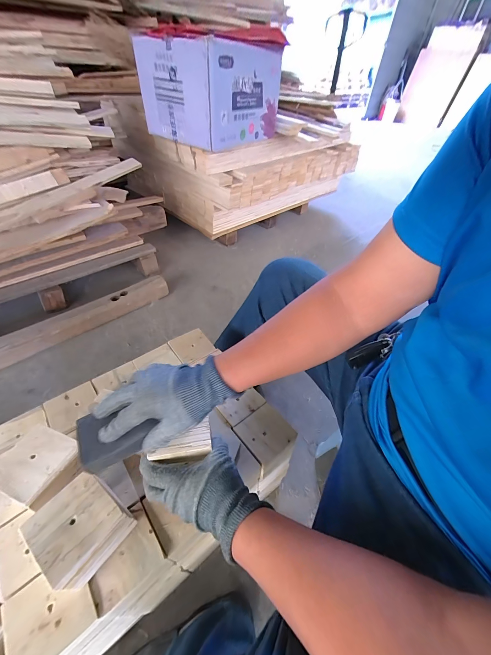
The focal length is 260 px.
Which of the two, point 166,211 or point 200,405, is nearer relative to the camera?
point 200,405

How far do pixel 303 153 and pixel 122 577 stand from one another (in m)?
1.723

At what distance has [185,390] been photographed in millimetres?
330

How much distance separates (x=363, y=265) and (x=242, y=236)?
1.421 metres

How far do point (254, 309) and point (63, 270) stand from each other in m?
0.912

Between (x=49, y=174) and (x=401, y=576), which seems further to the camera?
(x=49, y=174)

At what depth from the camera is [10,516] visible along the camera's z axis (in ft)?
1.295

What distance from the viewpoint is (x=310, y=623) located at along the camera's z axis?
209 mm

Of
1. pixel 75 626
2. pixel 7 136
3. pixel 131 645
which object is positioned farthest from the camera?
pixel 7 136

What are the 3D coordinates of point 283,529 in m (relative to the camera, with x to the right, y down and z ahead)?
(0.041, 0.216, 0.276)

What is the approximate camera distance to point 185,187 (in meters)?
1.276

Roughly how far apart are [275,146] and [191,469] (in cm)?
144.6

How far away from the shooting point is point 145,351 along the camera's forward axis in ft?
3.526

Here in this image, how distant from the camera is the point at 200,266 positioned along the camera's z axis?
1365 millimetres

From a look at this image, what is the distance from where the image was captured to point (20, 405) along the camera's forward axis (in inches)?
33.29

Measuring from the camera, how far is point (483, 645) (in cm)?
14.5

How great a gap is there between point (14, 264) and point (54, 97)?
1.931ft

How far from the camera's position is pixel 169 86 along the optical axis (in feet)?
2.991

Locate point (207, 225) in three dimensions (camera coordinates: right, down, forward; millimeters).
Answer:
(-200, -540, 1362)

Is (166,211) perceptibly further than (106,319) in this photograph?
Yes

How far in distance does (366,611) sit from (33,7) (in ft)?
9.622

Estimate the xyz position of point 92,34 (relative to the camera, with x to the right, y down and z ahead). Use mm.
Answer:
(-862, -1653, 1451)

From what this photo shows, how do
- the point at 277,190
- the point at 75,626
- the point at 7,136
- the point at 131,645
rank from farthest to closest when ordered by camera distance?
the point at 277,190, the point at 7,136, the point at 131,645, the point at 75,626
